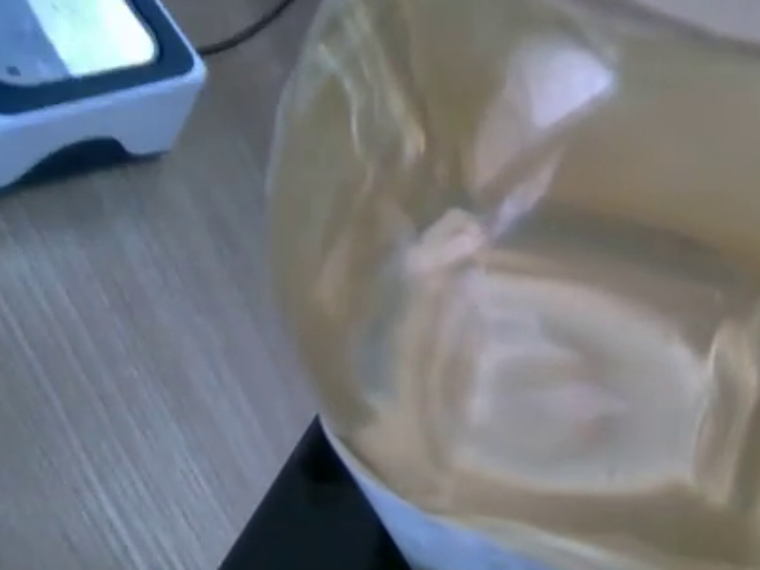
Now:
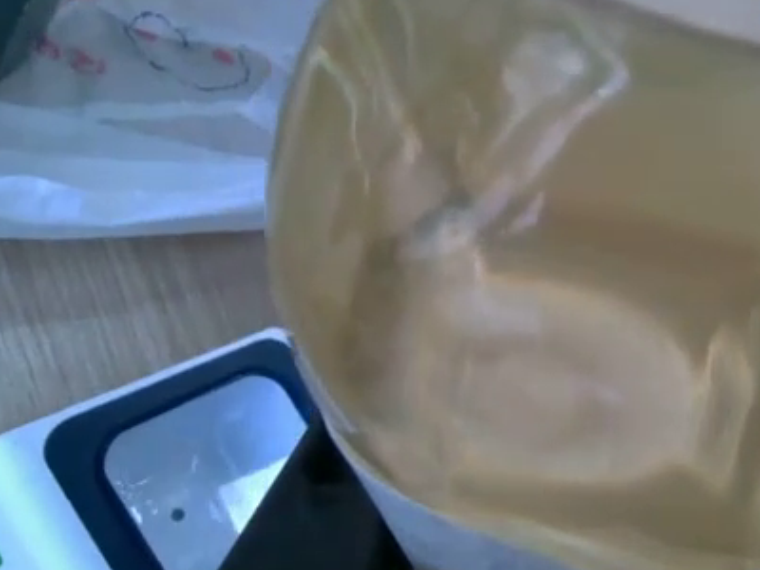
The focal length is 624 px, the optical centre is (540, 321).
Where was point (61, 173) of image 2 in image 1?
out of view
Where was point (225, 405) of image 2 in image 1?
out of view
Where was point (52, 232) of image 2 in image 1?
out of view
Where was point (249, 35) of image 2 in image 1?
out of view
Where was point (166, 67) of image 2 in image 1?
out of view
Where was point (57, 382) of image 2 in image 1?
out of view
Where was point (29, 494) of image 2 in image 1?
out of view
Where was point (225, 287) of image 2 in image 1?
out of view
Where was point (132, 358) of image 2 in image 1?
out of view
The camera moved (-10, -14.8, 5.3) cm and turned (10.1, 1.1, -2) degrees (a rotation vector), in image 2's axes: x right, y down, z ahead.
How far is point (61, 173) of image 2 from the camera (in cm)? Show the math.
Match in image 1: out of view, so can't triangulate
Depth by eye ≈ 24.6 cm
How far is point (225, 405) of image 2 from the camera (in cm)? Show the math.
Match in image 1: out of view, so can't triangulate
Depth by eye ≈ 23.0 cm
